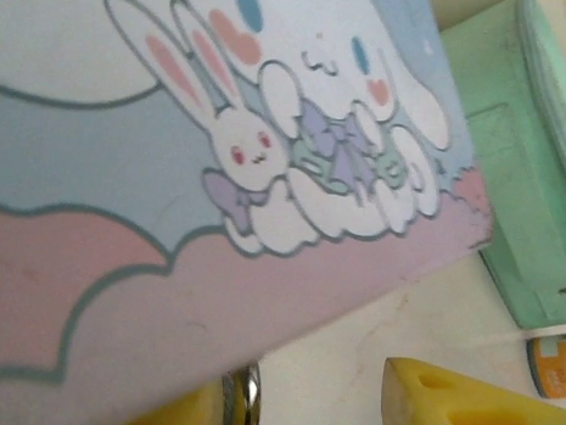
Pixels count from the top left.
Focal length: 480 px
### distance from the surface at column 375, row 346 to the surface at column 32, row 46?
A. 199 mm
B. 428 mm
A

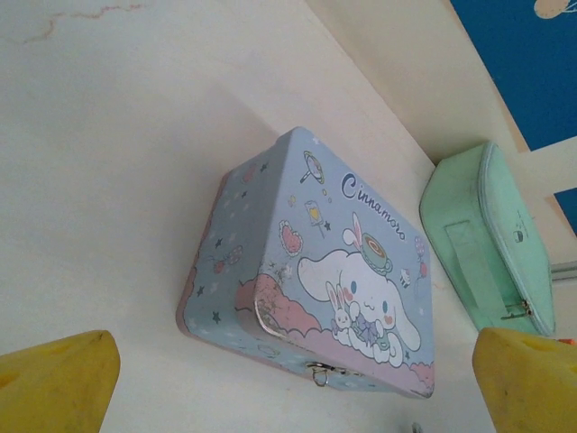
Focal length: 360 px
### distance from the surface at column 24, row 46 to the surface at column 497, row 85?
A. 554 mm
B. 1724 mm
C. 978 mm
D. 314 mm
A

